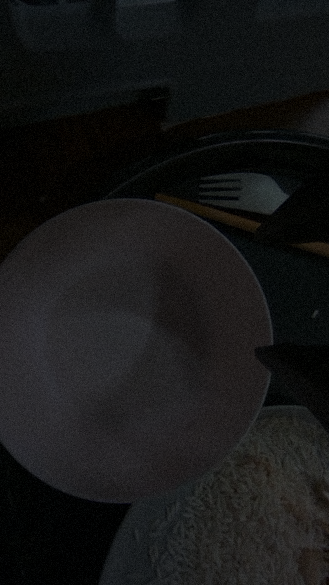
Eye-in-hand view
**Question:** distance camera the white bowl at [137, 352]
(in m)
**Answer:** 0.163 metres

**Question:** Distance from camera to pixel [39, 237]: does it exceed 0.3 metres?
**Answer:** no

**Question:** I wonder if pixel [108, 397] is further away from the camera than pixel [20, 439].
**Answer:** yes

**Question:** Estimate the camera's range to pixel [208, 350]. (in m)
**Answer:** 0.162 metres

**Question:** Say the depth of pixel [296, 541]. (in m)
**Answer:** 0.151 metres

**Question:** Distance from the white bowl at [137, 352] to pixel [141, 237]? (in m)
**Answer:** 0.062 metres

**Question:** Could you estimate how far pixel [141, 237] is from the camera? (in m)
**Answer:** 0.147 metres

